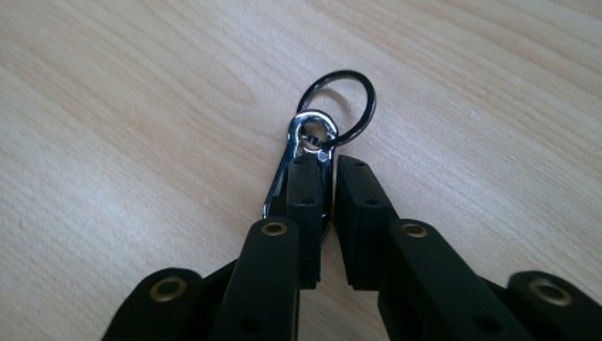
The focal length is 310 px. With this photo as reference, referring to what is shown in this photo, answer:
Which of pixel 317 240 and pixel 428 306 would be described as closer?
pixel 428 306

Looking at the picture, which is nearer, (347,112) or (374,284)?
(374,284)

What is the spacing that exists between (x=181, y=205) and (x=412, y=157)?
87 millimetres

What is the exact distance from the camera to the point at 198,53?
12.0cm

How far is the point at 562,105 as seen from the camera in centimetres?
12.3

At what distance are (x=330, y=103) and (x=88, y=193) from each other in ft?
0.306

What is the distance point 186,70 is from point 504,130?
0.126 meters

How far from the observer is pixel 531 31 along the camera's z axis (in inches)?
5.06

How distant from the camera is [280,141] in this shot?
114 millimetres

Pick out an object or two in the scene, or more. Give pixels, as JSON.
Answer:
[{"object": "black ring", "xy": [369, 107]}, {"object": "silver key clasp", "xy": [281, 168]}]

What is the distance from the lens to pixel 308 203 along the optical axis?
74 mm

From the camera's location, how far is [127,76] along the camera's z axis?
117 mm

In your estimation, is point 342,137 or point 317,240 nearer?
point 317,240

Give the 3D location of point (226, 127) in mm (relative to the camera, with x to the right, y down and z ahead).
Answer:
(-28, -16, 115)

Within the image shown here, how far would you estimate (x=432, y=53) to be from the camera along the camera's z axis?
125 mm

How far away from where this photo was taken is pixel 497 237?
0.112 metres

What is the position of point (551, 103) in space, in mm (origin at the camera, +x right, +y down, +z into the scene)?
(101, -27, 123)

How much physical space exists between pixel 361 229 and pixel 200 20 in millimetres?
104
